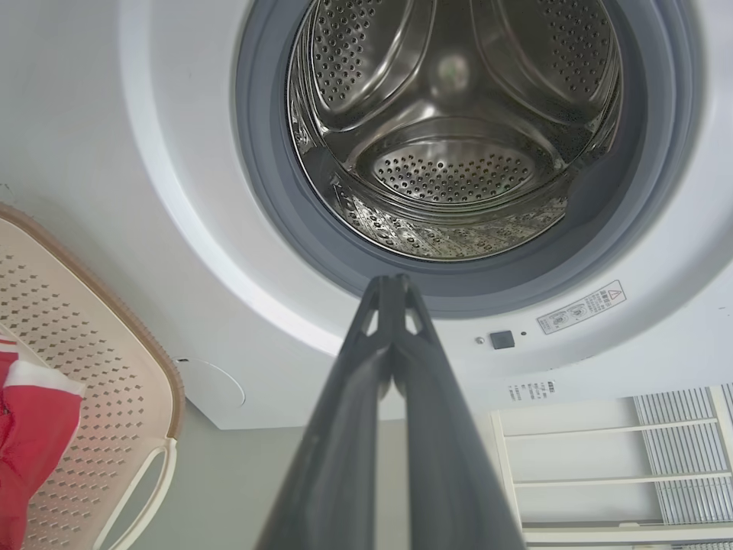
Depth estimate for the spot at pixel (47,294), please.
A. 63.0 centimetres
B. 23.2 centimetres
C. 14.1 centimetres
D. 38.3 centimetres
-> D.
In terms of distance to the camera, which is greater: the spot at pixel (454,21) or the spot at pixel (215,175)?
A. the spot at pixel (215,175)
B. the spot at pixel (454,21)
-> B.
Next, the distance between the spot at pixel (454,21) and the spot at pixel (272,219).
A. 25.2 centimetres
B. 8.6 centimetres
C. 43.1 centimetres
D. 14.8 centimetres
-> C.
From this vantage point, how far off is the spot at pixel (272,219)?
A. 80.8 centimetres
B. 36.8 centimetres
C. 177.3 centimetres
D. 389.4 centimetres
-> B.
